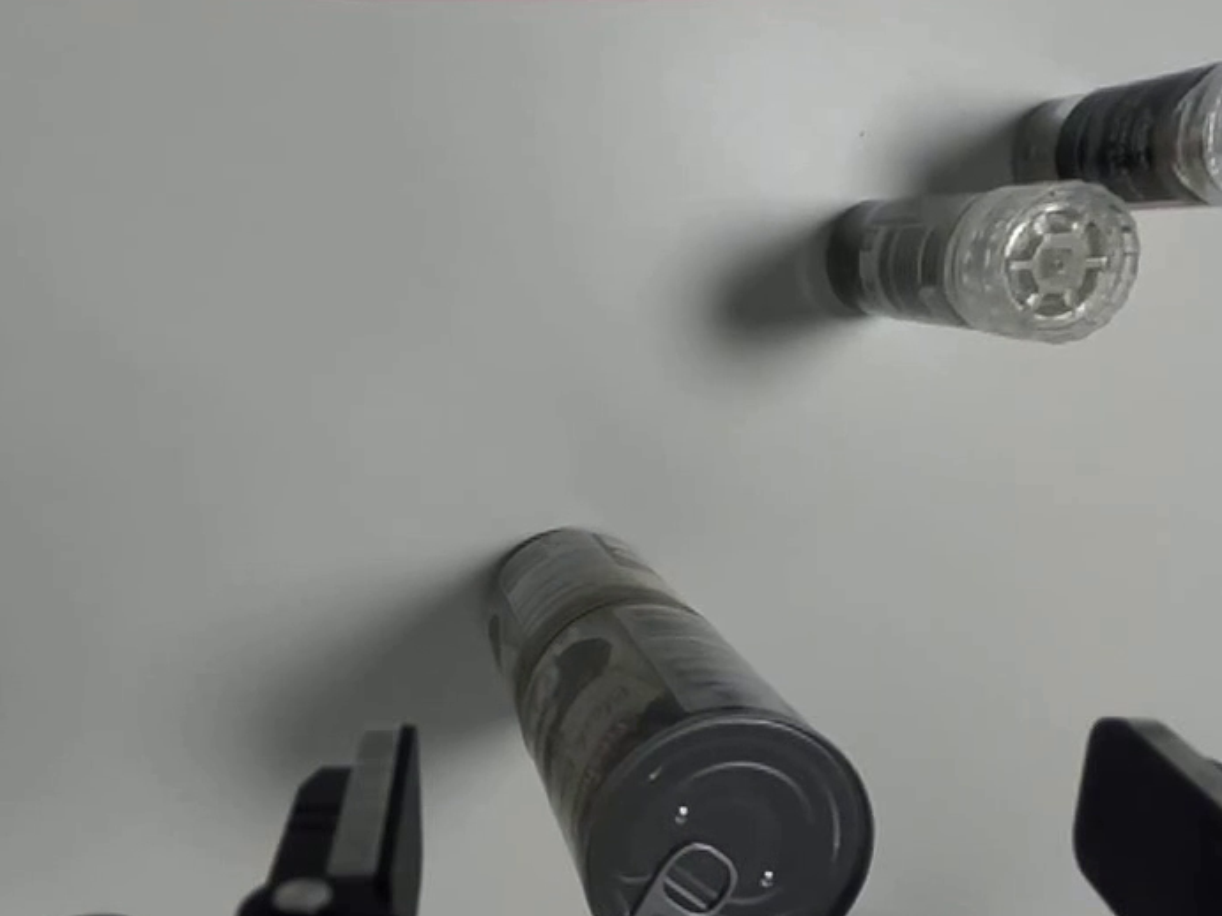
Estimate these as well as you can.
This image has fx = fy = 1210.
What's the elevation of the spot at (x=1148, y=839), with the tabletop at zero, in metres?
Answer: 0.347
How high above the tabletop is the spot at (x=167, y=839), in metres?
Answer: 0.000
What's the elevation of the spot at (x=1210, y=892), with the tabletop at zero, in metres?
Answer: 0.361
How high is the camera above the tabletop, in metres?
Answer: 0.467
